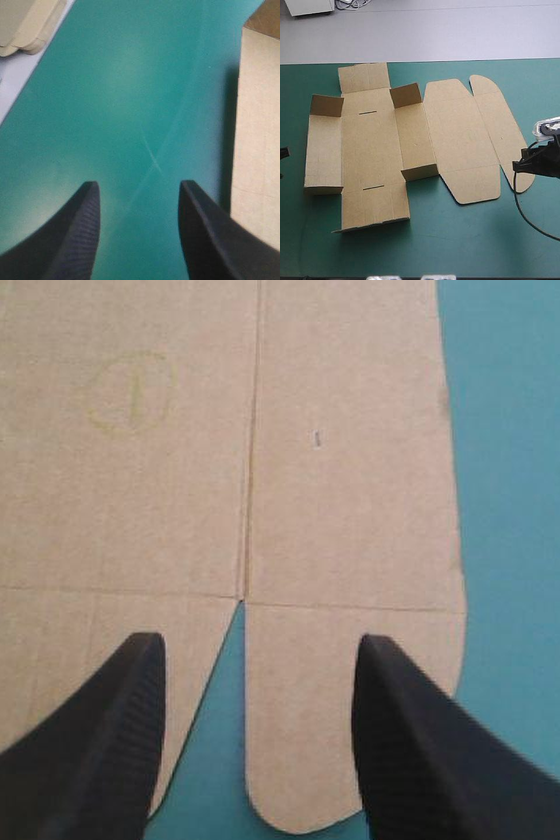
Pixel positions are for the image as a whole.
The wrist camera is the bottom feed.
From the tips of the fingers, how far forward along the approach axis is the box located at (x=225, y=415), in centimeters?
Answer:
23.8
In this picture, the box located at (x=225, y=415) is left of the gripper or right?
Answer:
left
